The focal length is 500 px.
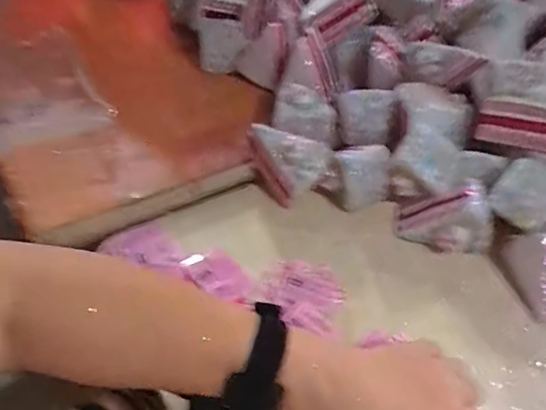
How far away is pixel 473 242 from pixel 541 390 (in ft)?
0.480

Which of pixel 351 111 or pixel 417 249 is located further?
pixel 351 111

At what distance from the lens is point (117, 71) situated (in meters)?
1.238

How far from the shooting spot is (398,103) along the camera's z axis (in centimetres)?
55.5

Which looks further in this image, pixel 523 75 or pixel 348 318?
pixel 523 75

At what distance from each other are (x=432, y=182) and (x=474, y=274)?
0.103 meters

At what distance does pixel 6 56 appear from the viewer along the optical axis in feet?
2.315

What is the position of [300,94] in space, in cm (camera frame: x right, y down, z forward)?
(3.1, -12.3, 56.1)

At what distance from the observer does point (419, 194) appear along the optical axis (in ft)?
1.743

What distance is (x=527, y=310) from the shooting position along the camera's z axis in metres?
0.476

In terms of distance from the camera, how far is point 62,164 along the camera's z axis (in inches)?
22.43

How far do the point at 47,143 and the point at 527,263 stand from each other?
0.531 meters

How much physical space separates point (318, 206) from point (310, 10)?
26.6 cm

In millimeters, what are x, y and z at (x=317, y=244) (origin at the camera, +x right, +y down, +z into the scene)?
(46, 41, 518)

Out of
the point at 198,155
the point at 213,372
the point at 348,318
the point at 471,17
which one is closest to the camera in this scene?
the point at 213,372

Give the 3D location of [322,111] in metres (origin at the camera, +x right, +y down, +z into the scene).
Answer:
(0.057, -0.105, 0.566)

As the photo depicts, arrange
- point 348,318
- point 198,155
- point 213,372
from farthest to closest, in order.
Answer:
point 198,155
point 348,318
point 213,372

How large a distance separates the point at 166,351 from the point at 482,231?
13.33 inches

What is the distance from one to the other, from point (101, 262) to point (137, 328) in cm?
4.5

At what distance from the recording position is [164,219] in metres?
0.524

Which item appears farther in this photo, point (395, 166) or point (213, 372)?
point (395, 166)

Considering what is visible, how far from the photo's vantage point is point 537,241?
1.584 ft

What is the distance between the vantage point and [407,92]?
1.799 ft
